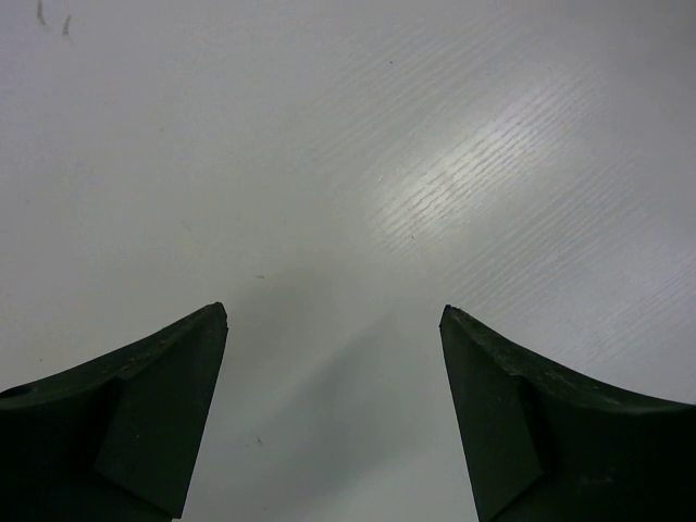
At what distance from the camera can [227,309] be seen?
239 millimetres

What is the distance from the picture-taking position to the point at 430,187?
23.8cm

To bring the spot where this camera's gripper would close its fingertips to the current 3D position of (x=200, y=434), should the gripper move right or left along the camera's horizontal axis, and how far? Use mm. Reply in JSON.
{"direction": "left", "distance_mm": 39}

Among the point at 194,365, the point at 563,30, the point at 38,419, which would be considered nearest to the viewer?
the point at 38,419

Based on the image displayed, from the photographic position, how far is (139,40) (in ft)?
0.784

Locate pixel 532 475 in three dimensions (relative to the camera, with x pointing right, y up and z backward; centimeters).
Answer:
(3.2, -3.8, -7.4)

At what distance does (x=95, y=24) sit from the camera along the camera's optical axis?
0.239m

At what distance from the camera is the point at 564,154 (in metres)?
0.236

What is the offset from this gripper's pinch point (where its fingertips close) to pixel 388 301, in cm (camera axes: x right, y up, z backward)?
(2.7, -0.4, -8.9)

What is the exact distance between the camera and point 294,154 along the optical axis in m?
0.238

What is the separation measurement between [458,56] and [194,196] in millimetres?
168

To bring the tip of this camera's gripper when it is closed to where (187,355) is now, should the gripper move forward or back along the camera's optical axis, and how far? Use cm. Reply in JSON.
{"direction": "back", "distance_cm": 3.3}

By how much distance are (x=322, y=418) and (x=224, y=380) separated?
59 mm

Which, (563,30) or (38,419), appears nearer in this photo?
(38,419)

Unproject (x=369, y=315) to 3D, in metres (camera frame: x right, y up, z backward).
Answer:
(0.010, -0.030, -0.238)

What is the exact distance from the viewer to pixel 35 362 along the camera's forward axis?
9.50 inches

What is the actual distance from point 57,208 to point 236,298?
11.5cm

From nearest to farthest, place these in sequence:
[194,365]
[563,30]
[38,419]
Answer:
1. [38,419]
2. [194,365]
3. [563,30]

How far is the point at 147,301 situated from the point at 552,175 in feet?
0.783

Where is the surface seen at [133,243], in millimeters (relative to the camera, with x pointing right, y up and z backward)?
(-124, 10, -240)

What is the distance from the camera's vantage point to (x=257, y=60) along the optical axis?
238mm

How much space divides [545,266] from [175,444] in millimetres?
205

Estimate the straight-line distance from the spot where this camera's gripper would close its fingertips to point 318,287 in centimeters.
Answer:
9.0

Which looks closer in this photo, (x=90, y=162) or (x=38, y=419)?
(x=38, y=419)

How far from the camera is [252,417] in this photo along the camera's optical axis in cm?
24.0

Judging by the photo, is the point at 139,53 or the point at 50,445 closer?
the point at 50,445

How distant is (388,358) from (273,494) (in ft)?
0.333
